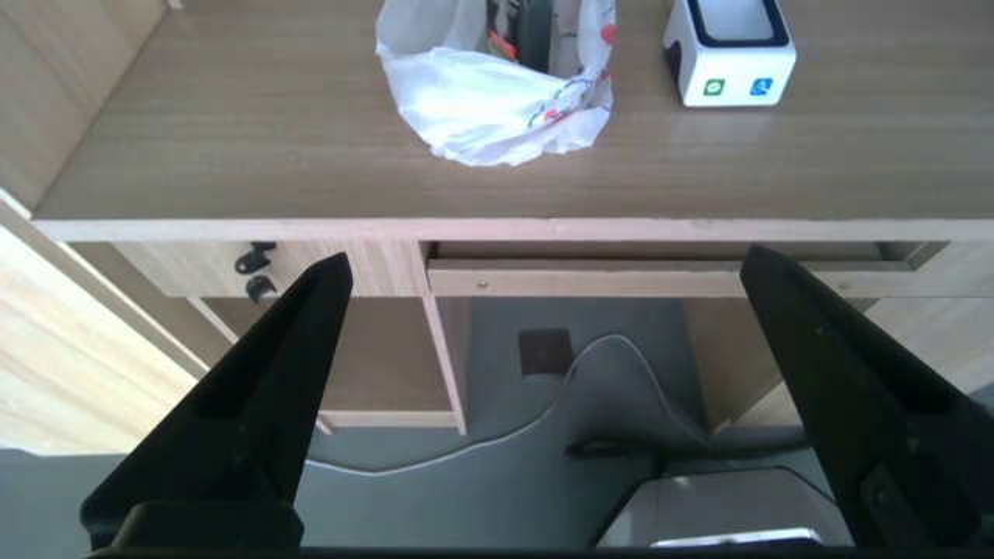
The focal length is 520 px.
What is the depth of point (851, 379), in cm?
9.0
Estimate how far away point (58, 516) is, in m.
0.974
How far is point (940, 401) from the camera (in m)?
0.081
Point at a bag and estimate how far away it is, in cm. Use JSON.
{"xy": [494, 114], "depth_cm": 41.4}
